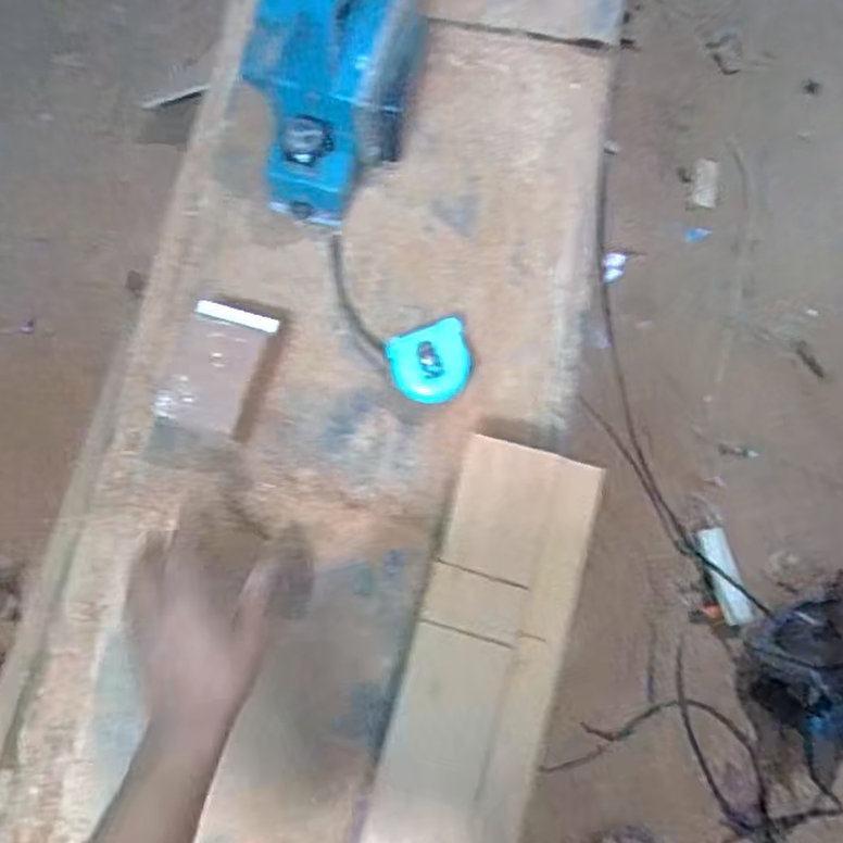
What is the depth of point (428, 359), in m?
0.646
